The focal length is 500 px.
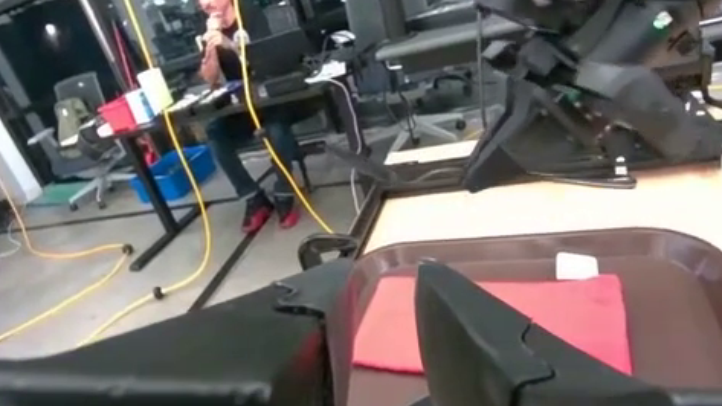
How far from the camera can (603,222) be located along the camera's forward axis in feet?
1.84

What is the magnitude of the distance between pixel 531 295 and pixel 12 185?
4992 mm

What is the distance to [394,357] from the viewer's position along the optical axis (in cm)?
45.0

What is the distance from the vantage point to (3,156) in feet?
13.70

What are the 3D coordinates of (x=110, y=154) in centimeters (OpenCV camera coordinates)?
(-220.3, -42.2, 418.2)

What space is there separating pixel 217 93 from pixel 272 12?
150.9cm

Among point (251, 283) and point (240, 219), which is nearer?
point (251, 283)

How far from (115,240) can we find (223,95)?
1.67 m

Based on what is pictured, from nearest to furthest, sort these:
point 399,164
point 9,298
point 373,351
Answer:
point 373,351 < point 399,164 < point 9,298

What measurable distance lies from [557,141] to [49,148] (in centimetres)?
487.7

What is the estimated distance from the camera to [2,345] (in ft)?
7.72

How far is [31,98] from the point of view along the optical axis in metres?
4.16

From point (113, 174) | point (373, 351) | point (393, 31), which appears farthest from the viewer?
point (113, 174)

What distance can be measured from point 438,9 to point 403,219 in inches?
24.01

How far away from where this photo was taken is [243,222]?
2886 mm

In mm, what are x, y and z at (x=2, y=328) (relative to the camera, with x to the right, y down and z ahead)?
(-1933, 680, 2510)

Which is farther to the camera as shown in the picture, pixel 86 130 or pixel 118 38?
pixel 118 38

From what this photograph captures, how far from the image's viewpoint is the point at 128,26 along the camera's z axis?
3.57 metres

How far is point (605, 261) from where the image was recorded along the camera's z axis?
1.624 ft

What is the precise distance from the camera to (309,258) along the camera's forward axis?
0.63 meters

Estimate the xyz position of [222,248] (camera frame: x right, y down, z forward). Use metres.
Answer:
(-0.769, 0.248, 2.680)

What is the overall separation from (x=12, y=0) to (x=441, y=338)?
4955mm
